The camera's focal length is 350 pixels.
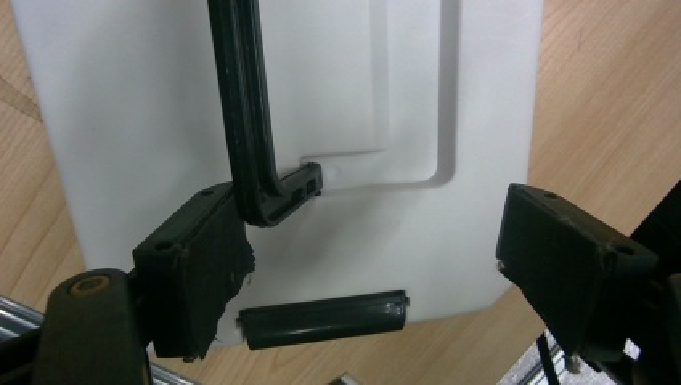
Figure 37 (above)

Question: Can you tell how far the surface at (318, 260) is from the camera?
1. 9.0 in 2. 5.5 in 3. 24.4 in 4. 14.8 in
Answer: 2

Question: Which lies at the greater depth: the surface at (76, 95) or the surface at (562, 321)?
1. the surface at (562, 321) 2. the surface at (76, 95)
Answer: 2

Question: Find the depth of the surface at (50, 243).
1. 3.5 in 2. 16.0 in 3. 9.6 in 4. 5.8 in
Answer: 4

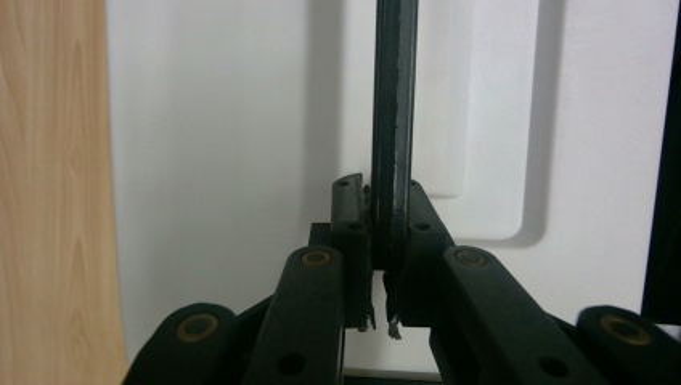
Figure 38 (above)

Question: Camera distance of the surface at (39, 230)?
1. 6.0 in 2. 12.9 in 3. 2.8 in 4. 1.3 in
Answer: 2

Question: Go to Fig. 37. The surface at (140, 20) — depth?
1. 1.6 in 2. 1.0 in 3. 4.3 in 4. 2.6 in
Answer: 3

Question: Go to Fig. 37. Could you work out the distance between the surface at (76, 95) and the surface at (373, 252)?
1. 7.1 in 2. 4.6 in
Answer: 2

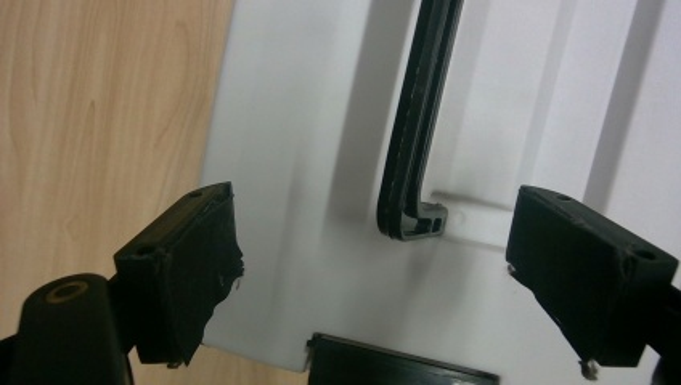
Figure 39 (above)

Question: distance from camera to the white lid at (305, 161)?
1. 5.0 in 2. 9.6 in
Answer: 1

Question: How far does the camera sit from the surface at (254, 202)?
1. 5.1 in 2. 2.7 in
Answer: 1

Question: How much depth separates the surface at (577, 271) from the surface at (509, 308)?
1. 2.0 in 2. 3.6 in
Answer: 1

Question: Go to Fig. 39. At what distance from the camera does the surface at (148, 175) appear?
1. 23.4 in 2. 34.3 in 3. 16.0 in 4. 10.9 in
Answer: 4

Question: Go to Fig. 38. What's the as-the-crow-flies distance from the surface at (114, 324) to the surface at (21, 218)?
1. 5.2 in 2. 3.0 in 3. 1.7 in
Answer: 1

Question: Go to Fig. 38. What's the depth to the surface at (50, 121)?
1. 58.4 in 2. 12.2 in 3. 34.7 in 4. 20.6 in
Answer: 2

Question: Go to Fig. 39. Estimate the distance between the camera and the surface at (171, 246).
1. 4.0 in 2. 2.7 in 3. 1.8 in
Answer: 2

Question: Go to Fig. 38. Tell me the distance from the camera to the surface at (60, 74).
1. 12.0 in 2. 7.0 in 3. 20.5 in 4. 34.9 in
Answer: 1

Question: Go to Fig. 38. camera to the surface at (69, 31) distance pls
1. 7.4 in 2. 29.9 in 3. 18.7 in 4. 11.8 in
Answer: 4

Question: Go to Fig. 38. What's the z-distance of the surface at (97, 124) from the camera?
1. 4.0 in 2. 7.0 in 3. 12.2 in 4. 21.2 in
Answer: 3

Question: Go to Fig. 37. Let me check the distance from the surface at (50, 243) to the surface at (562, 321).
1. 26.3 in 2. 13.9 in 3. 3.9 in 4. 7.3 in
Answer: 4

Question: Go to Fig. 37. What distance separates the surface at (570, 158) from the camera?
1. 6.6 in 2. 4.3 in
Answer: 1

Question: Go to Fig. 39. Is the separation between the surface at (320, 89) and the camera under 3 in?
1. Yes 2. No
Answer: 2

